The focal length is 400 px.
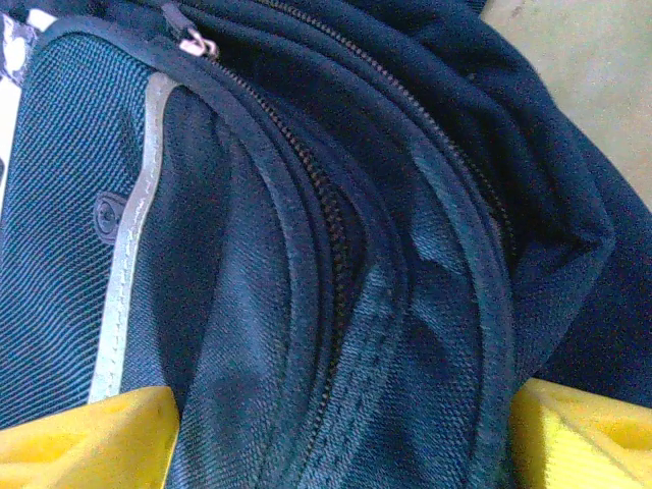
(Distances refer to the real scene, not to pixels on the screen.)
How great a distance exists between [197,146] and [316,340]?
53mm

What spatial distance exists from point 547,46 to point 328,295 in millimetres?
129

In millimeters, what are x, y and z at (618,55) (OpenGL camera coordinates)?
(95, 62, -129)

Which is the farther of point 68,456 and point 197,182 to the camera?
point 197,182

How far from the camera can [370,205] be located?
87 mm

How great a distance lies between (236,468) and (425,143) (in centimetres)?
7.9

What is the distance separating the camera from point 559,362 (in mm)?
105

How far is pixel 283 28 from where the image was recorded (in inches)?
4.02

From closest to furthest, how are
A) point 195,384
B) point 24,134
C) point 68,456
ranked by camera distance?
point 68,456 → point 195,384 → point 24,134

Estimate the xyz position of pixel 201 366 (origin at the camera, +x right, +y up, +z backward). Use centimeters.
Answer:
(-3.0, -2.8, -9.2)

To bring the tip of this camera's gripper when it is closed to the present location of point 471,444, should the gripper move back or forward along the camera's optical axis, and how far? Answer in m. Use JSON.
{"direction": "back", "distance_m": 0.021}

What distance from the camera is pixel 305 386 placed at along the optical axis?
0.079 meters

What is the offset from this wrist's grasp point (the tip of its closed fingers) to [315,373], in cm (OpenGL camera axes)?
(-0.4, 1.1, 1.3)

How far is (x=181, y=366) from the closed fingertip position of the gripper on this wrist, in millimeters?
38

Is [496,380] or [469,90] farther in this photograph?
[469,90]

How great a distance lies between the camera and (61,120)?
0.369ft

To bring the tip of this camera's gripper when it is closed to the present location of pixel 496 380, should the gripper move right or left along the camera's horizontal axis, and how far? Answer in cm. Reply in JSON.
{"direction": "right", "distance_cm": 2.9}

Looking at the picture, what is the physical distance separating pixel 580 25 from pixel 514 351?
125 millimetres

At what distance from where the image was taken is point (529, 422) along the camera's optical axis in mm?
80

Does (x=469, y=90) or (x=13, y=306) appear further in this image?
(x=13, y=306)

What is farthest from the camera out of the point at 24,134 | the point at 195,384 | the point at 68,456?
the point at 24,134

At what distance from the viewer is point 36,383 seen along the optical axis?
0.394 ft

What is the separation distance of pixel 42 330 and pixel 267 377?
0.083m

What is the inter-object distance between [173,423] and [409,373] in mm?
56

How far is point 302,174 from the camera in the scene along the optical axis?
0.084 metres

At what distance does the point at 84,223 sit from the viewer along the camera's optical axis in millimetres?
110

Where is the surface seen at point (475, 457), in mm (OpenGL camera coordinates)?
(27, -39, -72)
